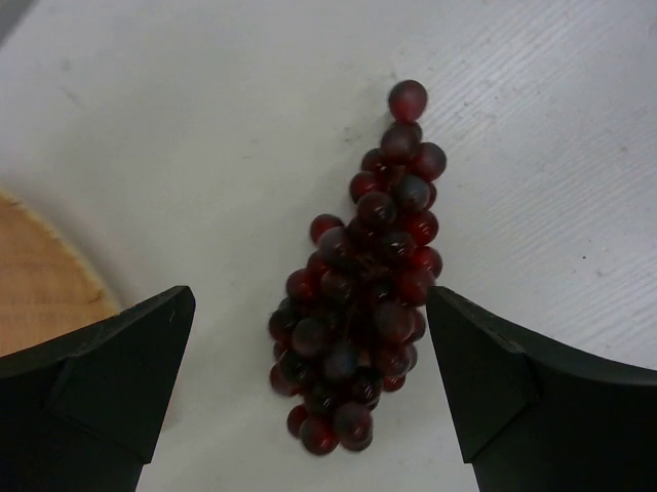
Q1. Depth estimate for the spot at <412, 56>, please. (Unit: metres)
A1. Roughly 0.230 metres.

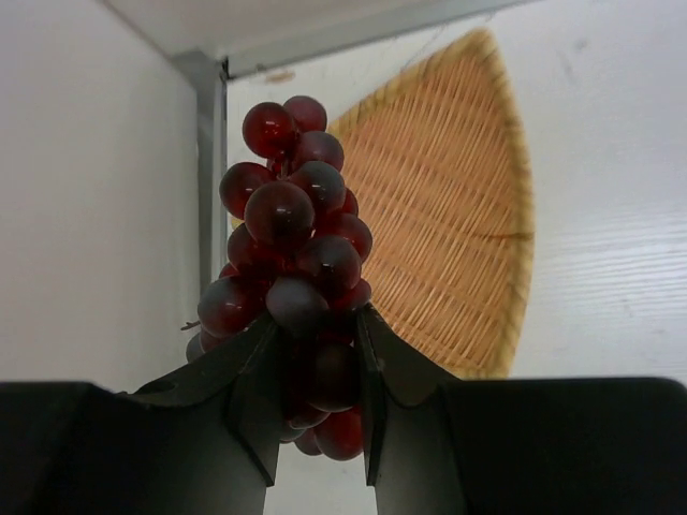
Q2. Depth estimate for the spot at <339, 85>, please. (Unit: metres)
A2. Roughly 0.363 metres.

